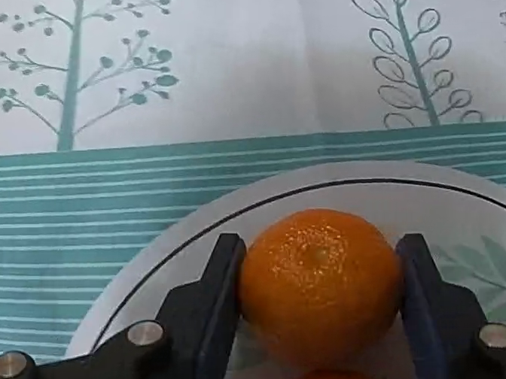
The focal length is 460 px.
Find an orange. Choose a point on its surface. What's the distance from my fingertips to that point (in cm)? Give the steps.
Where the fingertips would meet: at (313, 251), depth ~ 13.1 cm
Orange: at (318, 288), depth ~ 9.7 cm
Forward = object depth - fingertip depth = 9.7 - 13.1 = -3.4 cm
Right of the fingertips ~ 0.1 cm
Down from the fingertips ~ 0.0 cm
Straight-line distance = sqrt(forward**2 + right**2 + down**2) = sqrt((-3.4)**2 + 0.1**2 + 0.0**2) = 3.4 cm
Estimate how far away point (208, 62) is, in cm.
16.1
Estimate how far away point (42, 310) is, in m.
0.112
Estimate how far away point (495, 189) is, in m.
0.150
